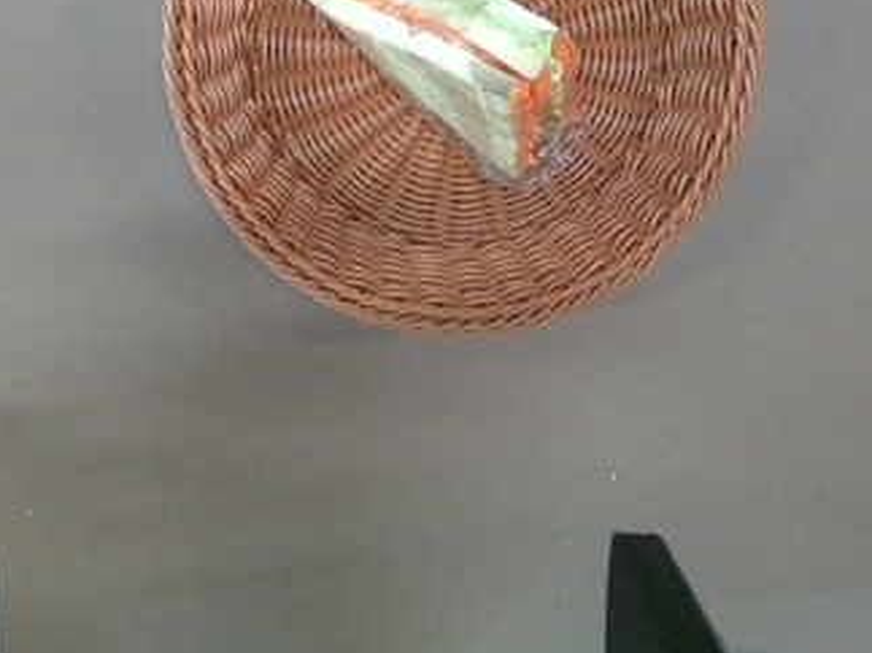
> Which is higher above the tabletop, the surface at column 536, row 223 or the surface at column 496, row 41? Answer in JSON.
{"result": "surface at column 496, row 41"}
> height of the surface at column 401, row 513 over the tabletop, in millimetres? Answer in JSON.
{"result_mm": 0}
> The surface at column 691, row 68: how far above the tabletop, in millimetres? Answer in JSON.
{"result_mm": 30}
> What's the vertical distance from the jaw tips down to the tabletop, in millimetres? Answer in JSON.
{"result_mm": 423}
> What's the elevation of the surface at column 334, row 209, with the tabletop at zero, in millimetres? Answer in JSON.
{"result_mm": 18}
